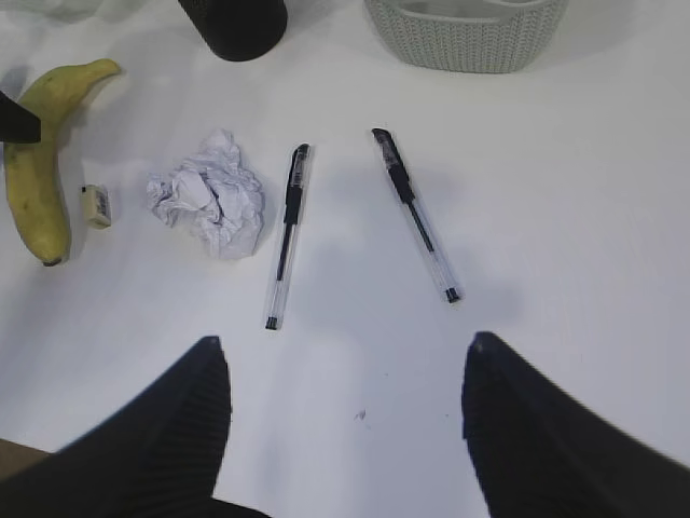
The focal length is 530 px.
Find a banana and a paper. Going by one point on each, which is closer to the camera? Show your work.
Banana: pixel (56, 94), depth ≈ 47.7 cm
Paper: pixel (209, 194), depth ≈ 39.3 cm
Depths: 39.3 < 47.7
Answer: paper
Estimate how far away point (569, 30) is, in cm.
42.0
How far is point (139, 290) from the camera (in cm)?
42.8
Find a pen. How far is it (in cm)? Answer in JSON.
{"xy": [442, 274], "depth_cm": 37.9}
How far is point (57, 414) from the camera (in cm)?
40.9
